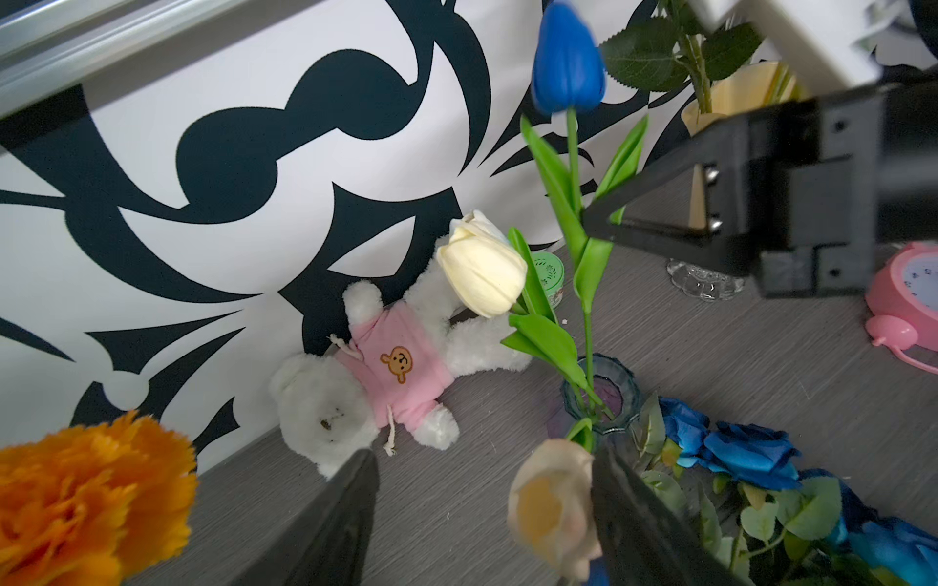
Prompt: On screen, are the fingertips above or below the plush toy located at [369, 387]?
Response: Below

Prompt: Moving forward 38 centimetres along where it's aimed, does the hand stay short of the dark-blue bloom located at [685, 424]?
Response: Nope

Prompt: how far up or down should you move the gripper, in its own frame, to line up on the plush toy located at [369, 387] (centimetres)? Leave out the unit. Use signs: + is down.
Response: 18.5

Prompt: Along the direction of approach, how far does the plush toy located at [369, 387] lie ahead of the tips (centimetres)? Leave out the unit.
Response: 22.5

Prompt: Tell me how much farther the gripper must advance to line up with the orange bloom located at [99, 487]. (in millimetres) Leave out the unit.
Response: 9

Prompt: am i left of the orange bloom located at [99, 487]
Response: Nope

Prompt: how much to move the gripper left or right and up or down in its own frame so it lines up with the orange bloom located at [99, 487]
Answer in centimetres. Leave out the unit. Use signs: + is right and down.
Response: [-13.0, 2.2]

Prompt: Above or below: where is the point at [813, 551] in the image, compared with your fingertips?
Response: Below

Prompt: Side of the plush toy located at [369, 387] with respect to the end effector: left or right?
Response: left

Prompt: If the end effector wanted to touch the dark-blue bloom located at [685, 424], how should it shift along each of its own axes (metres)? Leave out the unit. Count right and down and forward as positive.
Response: [0.198, 0.165, 0.158]

